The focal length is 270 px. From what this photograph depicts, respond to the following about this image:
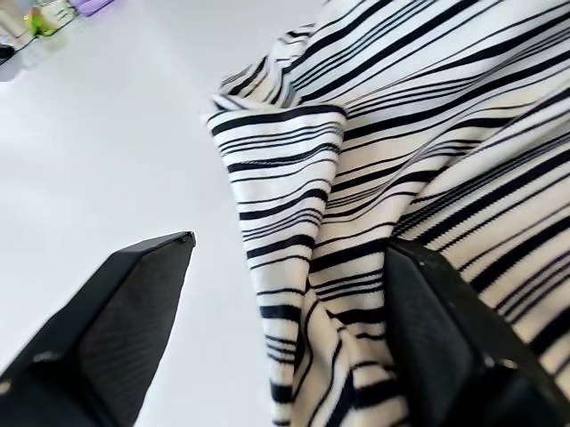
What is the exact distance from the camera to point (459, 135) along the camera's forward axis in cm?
10.2

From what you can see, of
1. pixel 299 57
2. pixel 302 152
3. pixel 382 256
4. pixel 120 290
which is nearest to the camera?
pixel 120 290

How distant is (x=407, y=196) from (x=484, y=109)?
0.05 meters

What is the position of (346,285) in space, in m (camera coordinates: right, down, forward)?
(0.020, 0.019, 0.087)

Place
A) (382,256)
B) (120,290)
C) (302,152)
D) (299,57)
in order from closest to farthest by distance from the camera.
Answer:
(120,290) → (382,256) → (302,152) → (299,57)

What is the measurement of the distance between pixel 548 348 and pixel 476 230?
36 mm

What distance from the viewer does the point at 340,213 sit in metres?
0.10

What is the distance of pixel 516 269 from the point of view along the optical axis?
0.259ft

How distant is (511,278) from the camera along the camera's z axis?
0.08 metres

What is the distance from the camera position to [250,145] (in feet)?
0.45

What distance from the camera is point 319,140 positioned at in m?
0.12

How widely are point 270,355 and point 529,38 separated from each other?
0.501 feet

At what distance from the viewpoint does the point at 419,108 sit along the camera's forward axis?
120 millimetres

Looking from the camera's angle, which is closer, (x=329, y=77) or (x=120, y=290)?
(x=120, y=290)

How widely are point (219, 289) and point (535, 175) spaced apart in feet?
0.39

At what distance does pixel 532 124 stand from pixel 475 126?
17 millimetres

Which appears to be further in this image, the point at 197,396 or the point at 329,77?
the point at 329,77

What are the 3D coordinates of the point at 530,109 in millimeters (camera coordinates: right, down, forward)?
(85, -41, 93)

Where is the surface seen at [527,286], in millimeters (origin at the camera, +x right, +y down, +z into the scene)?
(68, 16, 76)

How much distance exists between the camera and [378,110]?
0.418 feet

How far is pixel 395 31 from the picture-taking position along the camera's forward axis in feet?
0.46

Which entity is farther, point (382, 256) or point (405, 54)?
point (405, 54)
